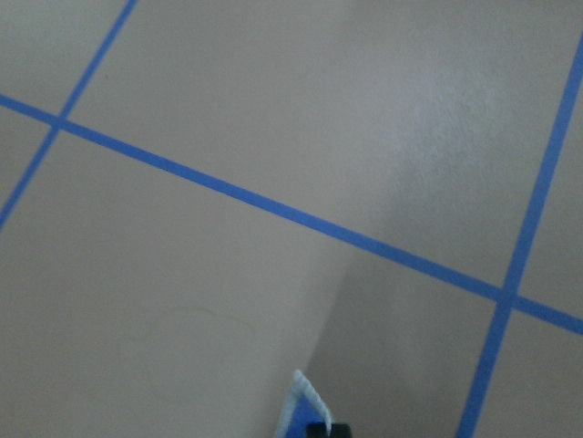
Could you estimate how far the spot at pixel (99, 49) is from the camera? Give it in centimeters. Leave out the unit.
40.1
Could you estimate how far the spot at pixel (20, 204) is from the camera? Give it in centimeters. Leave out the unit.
36.7
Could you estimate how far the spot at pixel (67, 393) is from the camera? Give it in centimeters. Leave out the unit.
31.5
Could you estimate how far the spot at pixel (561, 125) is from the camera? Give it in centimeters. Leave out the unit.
31.5
